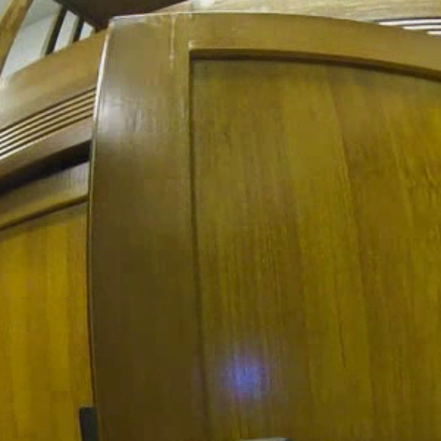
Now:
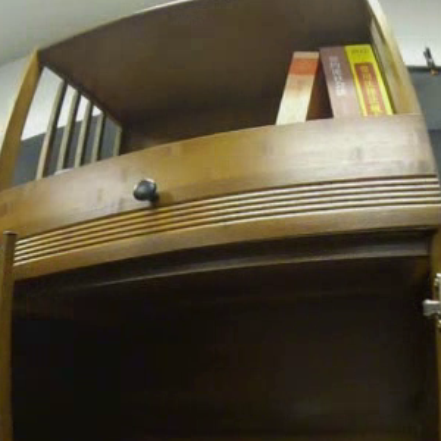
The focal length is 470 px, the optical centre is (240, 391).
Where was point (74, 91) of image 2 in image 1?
[74, 17]
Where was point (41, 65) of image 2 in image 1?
out of view
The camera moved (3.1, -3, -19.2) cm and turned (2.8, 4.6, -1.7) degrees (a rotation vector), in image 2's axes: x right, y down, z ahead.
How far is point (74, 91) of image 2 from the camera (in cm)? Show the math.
Match in image 1: (74, 17)
Lens distortion: too large to triangulate
Depth ≈ 71.3 cm
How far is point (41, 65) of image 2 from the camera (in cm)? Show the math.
Match in image 1: out of view, so can't triangulate
Depth ≈ 59.9 cm
